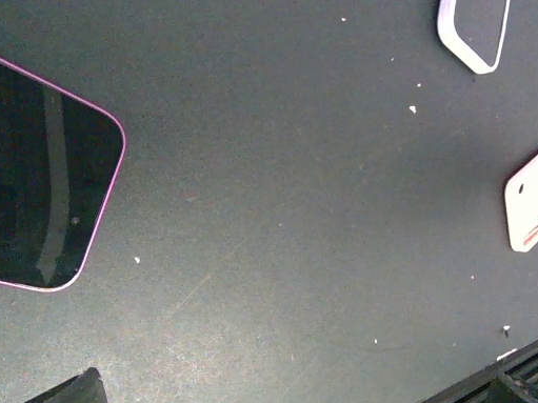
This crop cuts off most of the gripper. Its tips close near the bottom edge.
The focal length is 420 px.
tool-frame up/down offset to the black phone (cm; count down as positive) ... -3.7
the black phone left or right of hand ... left
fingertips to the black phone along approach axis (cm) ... 6.6
